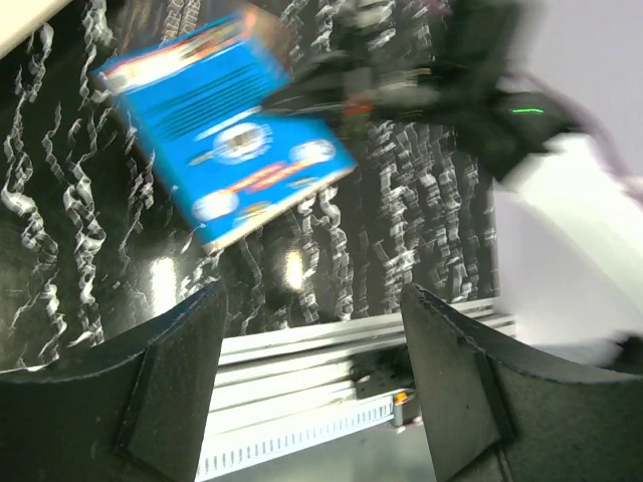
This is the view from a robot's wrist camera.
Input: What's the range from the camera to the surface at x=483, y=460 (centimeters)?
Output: About 8.1 cm
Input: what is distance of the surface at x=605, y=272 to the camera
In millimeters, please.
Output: About 305 mm
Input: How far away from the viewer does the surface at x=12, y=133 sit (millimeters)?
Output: About 408 mm
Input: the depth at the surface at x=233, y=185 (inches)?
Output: About 12.0 in
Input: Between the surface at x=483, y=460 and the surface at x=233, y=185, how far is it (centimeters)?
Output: About 26.4 cm
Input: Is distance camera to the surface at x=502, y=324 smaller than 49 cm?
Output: No
